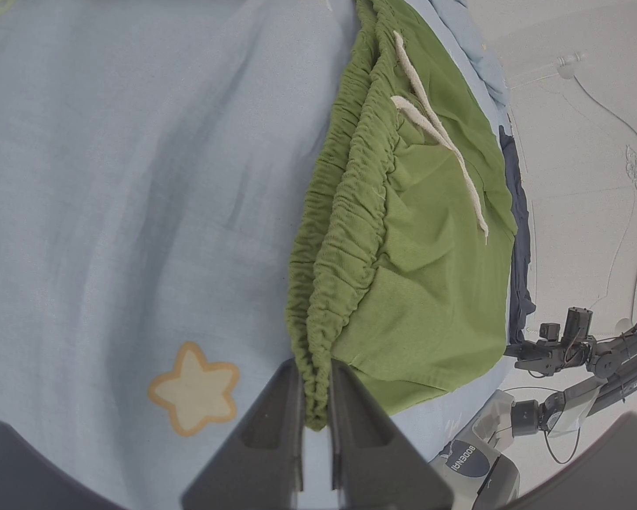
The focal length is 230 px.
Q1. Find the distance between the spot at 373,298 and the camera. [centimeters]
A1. 10.0

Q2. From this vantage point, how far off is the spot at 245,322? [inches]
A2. 3.4

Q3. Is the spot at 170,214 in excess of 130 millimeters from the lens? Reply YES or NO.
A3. NO

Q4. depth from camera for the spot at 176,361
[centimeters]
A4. 7.0

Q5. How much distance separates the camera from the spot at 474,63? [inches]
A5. 18.9

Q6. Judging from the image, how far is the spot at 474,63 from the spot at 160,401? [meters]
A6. 0.946

